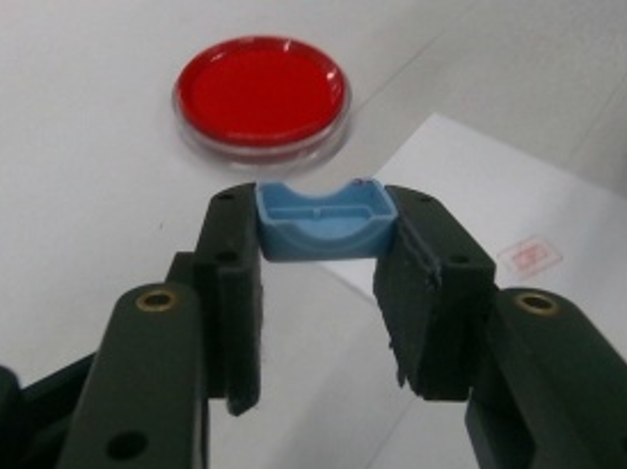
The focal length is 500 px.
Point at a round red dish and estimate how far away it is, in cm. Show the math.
Pixel: (259, 88)
Opposite edges: (175, 94), (346, 94)
Size in the image = 346 - 175 = 171 px
Real size ~ 7.5 cm
Depth = focal length * real size / size in the image = 500 * 7.5 / 171 = 21.9 cm
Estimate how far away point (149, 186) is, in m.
0.21
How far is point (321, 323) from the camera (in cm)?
17.4
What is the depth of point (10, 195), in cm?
20.5
